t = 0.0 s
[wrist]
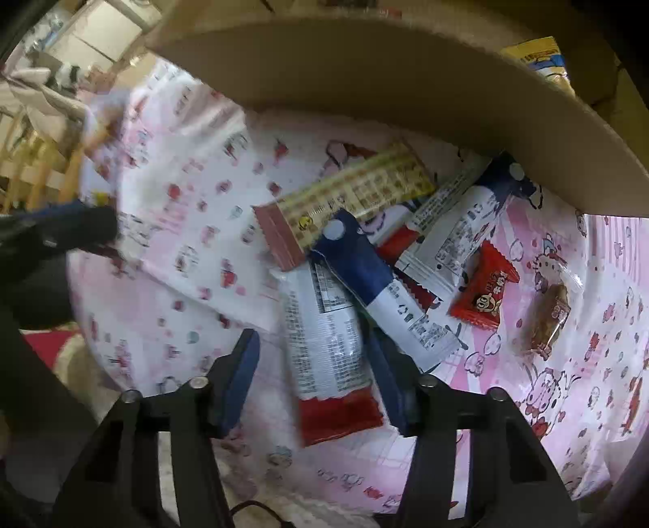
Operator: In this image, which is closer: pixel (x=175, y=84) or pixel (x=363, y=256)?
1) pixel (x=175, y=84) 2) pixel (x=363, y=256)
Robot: 2) pixel (x=363, y=256)
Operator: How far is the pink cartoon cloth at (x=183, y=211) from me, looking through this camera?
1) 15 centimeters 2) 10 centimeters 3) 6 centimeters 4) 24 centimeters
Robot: 1) 15 centimeters
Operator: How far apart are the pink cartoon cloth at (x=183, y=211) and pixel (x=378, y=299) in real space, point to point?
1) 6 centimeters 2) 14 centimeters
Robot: 2) 14 centimeters
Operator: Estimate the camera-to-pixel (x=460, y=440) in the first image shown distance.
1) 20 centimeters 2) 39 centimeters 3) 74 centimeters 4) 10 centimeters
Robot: 4) 10 centimeters
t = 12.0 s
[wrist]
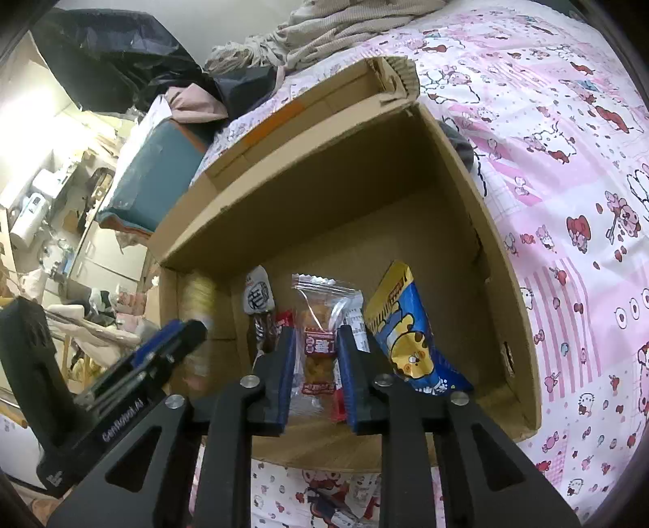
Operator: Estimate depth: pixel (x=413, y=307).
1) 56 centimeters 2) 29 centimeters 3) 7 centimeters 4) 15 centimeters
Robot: 4) 15 centimeters
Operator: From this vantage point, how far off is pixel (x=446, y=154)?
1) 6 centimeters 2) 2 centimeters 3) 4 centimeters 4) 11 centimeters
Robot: 4) 11 centimeters
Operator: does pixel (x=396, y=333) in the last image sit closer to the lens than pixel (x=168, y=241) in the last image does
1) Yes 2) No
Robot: 1) Yes
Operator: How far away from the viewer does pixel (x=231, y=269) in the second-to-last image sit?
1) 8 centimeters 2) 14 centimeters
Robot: 2) 14 centimeters
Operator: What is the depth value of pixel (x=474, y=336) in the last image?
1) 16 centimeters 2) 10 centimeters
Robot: 1) 16 centimeters
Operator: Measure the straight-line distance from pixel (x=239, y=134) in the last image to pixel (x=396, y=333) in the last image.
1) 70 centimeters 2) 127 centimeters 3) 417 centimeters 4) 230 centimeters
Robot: 1) 70 centimeters
